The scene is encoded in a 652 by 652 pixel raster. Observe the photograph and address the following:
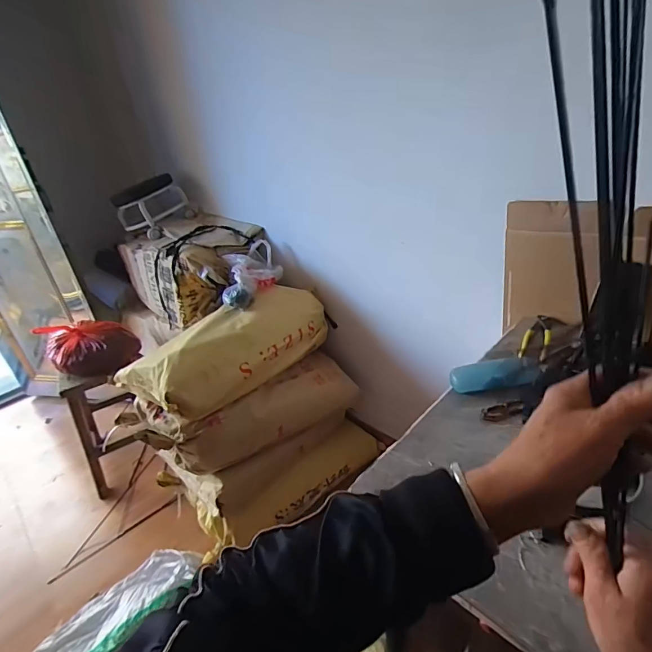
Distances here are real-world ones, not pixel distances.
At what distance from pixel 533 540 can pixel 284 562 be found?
1.122 ft

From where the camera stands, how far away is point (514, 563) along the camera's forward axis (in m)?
0.435

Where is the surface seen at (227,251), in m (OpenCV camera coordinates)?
(-0.395, -0.298, 1.570)

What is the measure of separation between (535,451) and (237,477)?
3.703 feet

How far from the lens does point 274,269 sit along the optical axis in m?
1.483

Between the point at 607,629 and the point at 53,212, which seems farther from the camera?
the point at 53,212

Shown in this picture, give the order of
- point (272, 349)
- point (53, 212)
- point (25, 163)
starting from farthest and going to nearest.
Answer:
point (53, 212), point (25, 163), point (272, 349)

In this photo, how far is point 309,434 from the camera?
1367mm

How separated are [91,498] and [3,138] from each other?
5.095ft

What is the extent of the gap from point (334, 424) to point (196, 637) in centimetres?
130.2

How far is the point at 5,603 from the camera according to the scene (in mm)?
1300

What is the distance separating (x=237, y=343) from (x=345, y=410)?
59.7cm

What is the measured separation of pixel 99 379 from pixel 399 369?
3.832 feet

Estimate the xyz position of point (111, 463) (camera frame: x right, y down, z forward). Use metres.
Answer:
(-0.981, 0.626, 1.793)

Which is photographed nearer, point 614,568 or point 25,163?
point 614,568

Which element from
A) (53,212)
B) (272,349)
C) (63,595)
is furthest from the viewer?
(53,212)

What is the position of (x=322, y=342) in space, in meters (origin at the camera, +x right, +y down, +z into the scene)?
(-0.014, 0.059, 1.454)

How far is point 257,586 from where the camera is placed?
9.44 inches

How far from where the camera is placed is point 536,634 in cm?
38.4

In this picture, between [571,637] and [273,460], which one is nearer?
[571,637]

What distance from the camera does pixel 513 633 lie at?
390mm

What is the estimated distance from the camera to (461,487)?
0.860ft

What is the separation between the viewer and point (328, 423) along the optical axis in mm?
1467
